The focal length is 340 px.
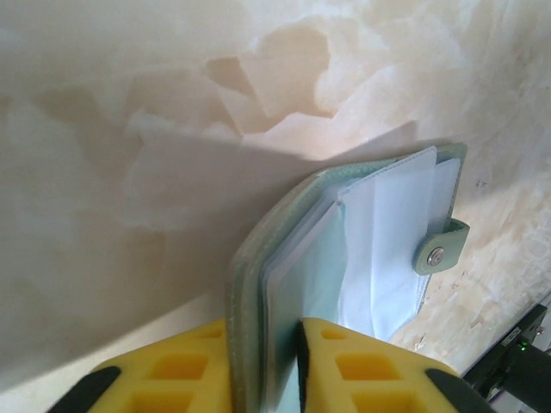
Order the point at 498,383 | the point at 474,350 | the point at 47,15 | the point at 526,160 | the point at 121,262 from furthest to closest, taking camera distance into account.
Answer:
the point at 498,383, the point at 474,350, the point at 526,160, the point at 121,262, the point at 47,15

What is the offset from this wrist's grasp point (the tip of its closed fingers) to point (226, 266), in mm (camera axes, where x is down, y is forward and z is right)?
(-16, 13, -14)

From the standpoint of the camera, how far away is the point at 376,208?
0.127 metres

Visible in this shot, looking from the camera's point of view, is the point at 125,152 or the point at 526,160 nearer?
the point at 125,152

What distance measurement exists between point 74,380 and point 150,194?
0.055m

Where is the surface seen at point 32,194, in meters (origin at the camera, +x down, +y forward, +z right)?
(-0.003, 0.069, -0.049)

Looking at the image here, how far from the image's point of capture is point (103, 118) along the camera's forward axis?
72mm

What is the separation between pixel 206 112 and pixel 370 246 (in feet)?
0.273

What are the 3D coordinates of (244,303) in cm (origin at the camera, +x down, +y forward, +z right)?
(2.1, 7.7, -0.6)

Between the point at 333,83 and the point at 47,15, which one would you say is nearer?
the point at 47,15

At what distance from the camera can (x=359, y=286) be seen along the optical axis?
139 mm

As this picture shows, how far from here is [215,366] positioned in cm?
6.4

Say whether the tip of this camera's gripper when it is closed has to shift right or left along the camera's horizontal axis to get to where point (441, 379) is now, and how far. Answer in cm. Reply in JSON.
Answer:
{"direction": "right", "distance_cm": 2.9}

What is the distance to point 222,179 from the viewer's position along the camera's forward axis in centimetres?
9.5

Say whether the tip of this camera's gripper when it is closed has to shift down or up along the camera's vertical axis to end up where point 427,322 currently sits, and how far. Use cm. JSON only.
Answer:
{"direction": "down", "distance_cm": 4.2}

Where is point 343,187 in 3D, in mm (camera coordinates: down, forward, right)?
(-7, 112, 24)

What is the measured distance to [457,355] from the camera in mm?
300

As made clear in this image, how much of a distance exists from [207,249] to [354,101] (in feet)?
0.224

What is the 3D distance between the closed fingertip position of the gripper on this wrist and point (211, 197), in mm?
41

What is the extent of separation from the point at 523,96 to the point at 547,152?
0.089 m

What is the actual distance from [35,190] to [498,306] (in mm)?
385

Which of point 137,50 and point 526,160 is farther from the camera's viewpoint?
point 526,160

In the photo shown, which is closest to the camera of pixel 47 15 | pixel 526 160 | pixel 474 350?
pixel 47 15

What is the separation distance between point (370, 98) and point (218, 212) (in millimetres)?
67

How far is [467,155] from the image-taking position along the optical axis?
17.5cm

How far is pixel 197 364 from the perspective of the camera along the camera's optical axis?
0.071 meters

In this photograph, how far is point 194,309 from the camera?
0.344 ft
